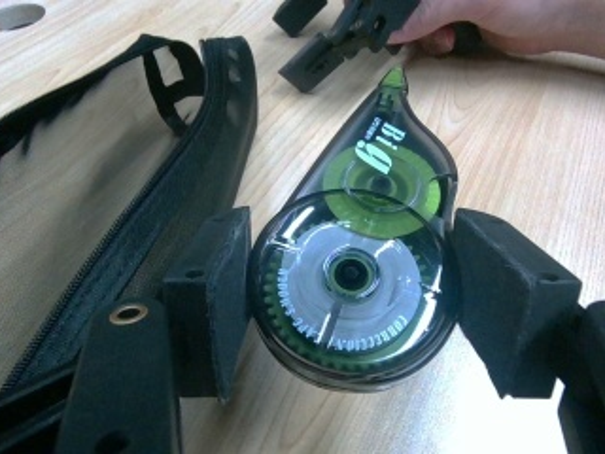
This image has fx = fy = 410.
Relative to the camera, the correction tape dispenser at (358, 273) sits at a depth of 9.6 centimetres.
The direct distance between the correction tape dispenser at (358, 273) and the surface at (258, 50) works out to 28.0 centimetres.
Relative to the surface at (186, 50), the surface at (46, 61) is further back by 10.0 centimetres.
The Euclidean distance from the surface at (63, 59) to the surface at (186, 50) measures 16.4 centimetres.
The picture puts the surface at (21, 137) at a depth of 16.1 centimetres.
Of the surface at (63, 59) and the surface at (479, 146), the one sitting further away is the surface at (63, 59).
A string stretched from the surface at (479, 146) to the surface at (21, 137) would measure 23.8 centimetres.
